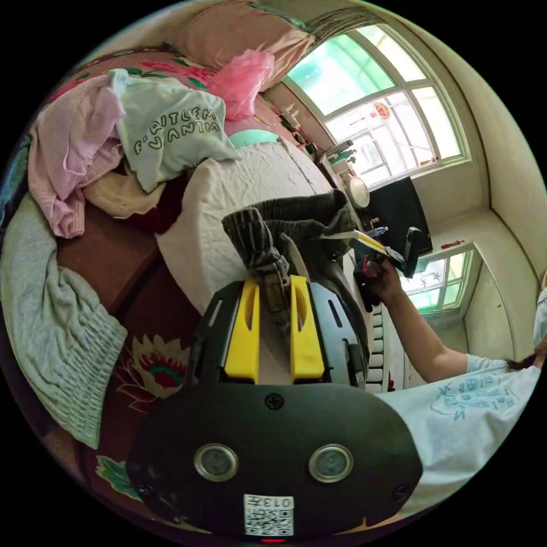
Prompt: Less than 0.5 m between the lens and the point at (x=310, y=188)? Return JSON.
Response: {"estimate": false}

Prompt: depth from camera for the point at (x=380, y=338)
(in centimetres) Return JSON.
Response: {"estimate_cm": 136.7}

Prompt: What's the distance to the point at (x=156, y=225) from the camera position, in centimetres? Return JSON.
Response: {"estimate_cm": 25.0}

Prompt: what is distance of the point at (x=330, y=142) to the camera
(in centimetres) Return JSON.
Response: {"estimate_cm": 137.5}

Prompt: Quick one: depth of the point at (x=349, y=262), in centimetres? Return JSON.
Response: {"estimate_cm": 89.8}

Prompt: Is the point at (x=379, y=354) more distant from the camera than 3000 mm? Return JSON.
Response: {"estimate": false}

